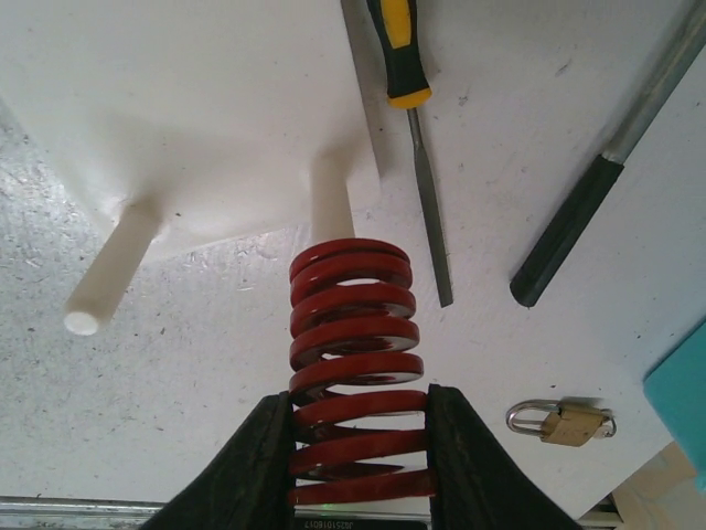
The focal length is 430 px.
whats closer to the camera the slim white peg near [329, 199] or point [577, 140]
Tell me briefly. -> It's the slim white peg near [329, 199].
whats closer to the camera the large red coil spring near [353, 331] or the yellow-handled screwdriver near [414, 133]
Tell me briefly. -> It's the large red coil spring.
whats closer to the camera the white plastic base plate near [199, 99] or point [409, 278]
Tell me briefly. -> It's point [409, 278].
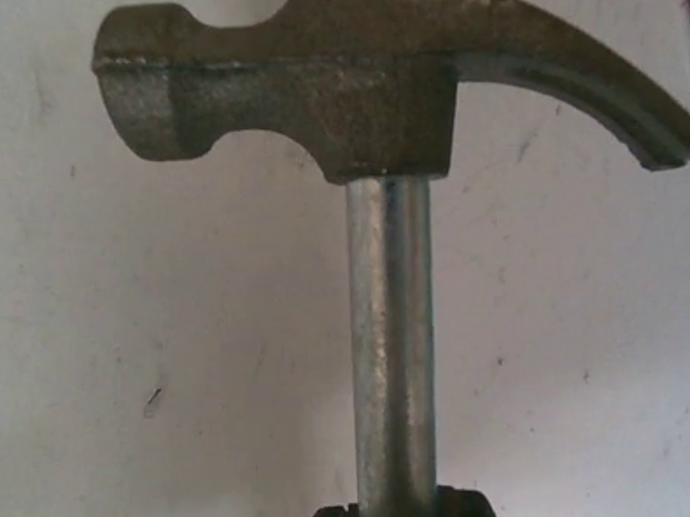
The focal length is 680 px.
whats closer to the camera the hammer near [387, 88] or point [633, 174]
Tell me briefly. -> It's the hammer near [387, 88].
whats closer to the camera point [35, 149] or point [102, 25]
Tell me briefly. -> It's point [102, 25].
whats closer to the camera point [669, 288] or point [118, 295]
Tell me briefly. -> It's point [118, 295].
